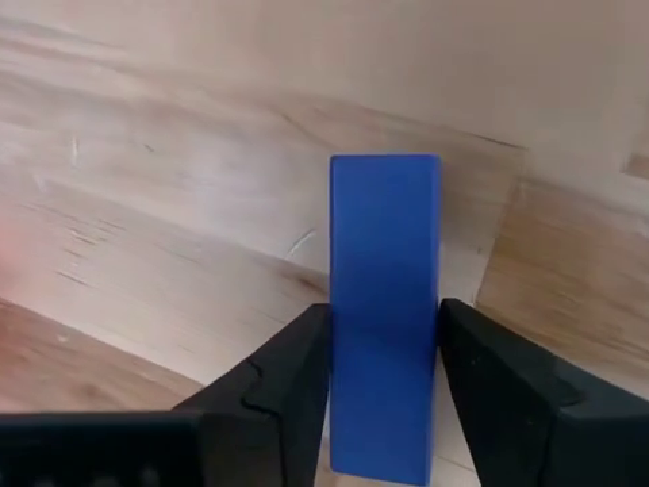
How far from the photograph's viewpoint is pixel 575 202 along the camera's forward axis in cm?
8.9

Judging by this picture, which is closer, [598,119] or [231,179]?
[598,119]

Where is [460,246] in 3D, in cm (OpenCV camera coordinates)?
(3.0, 0.1, 9.6)

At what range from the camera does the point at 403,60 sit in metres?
0.094

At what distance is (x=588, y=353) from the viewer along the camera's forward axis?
0.300ft

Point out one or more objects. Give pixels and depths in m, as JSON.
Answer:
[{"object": "purple block", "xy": [384, 272], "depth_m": 0.086}]

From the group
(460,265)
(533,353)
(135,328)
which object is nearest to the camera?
(533,353)

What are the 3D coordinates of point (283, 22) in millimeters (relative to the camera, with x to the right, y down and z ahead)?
(-9, -50, 100)

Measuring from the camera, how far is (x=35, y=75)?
11.8 cm

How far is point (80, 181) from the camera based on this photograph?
0.119 m

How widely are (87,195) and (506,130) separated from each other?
10.6cm

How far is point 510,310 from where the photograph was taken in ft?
0.311

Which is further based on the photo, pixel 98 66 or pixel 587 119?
pixel 98 66

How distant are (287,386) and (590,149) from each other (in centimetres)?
7.6

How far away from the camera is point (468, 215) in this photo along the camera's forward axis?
0.310 feet

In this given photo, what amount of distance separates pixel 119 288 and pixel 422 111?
0.090 meters

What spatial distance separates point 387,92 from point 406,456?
0.077 m

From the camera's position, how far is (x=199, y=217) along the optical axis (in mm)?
111
